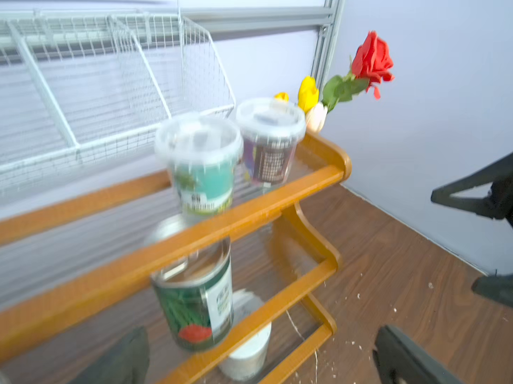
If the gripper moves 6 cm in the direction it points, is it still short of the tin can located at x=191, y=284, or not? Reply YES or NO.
YES
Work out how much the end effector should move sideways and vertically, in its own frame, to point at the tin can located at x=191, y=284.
5.2 cm left, then 4.8 cm down
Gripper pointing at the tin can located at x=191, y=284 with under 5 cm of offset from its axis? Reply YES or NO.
NO
